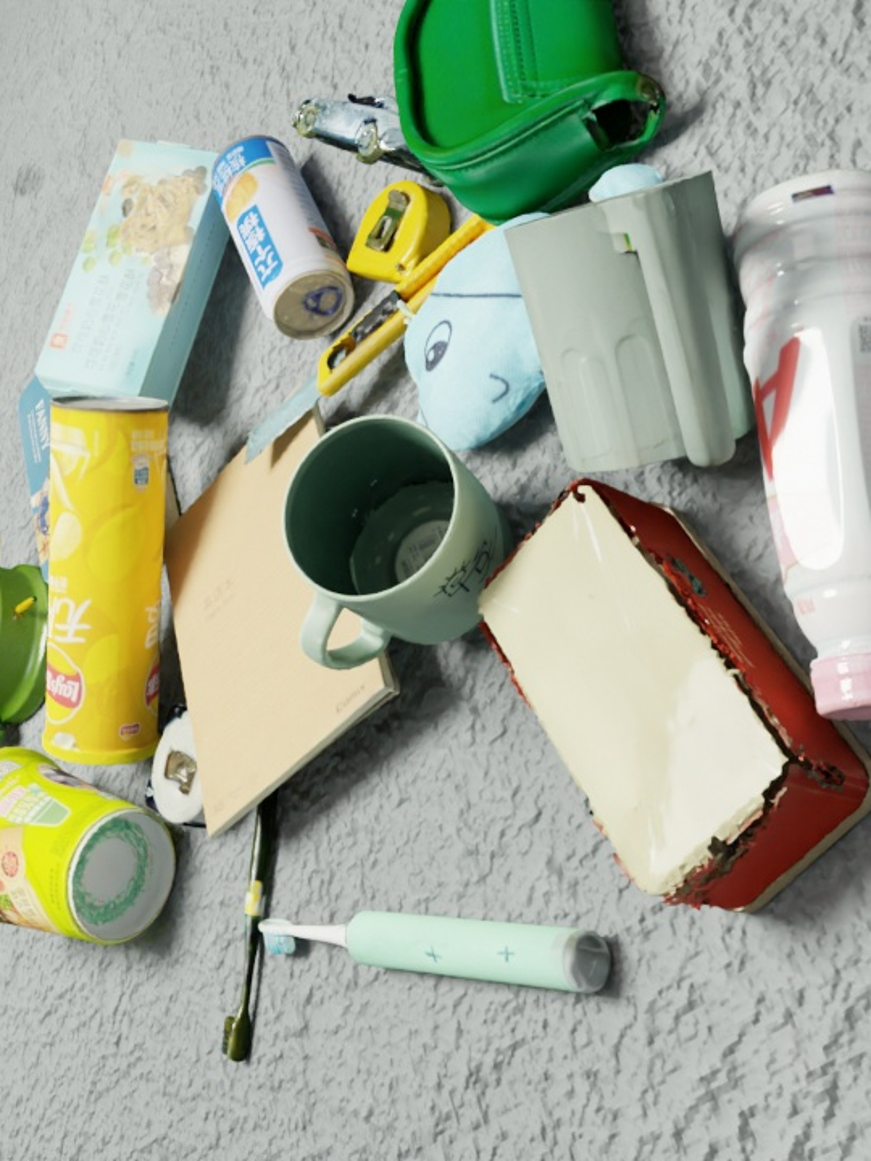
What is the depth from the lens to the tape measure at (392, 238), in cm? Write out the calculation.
Edges: (434, 190), (355, 275)
Physical size across the view ≈ 6.3 cm
Size in pixels = √((434 - 355)² + (275 - 190)²) = 116 px
Focal length ≈ 1480 px
Depth = focal length × physical size / size in pixels = 1480 × 6.3 / 116 = 80.4 cm
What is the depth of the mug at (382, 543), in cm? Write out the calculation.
Edges: (372, 415), (372, 660)
Physical size across the view ≈ 11.2 cm
Size in pixels = 660 - 415 = 245 px
Depth = focal length × physical size / size in pixels = 1480 × 11.2 / 245 = 67.7 cm
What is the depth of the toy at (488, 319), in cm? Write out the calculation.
Edges: (627, 164), (461, 452)
Physical size across the view ≈ 15.7 cm
Size in pixels = √((627 - 461)² + (452 - 164)²) = 332 px
Depth = focal length × physical size / size in pixels = 1480 × 15.7 / 332 = 70.0 cm
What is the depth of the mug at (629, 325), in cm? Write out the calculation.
Edges: (627, 193), (695, 466)
Physical size across the view ≈ 11.0 cm
Size in pixels = √((695 - 627)² + (466 - 193)²) = 281 px
Depth = focal length × physical size / size in pixels = 1480 × 11.0 / 281 = 57.9 cm
